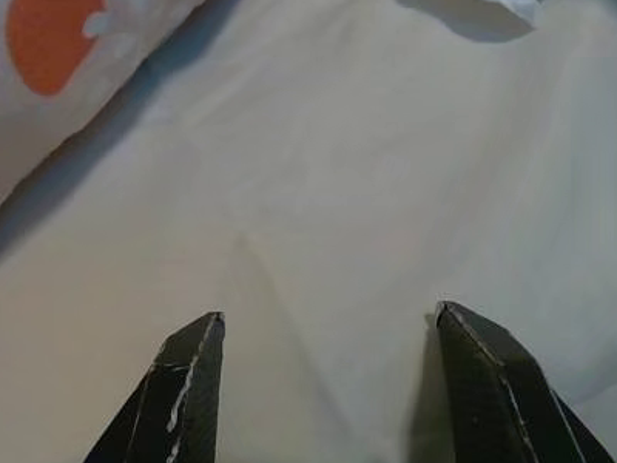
- Depth-wise, the surface at x=153, y=233 or the surface at x=503, y=8: which comes first?
- the surface at x=153, y=233
- Tell me the distance from the camera to the surface at x=503, y=127.
- ~14.5cm
- Depth reading at the surface at x=221, y=449?
- ~10.6cm
- So how far is the surface at x=238, y=238 from the surface at x=111, y=206?
- ~2.9cm
- Estimate depth: the surface at x=457, y=127.
- ~14.6cm
- How far does the surface at x=238, y=238 lie from the point of view of this shot?
- ~12.9cm
- If I drew a straight line from the surface at x=221, y=449 to the surface at x=503, y=127, how long would it be?
- ~9.4cm
- From the camera, how far is the surface at x=111, y=206?
- ~13.3cm
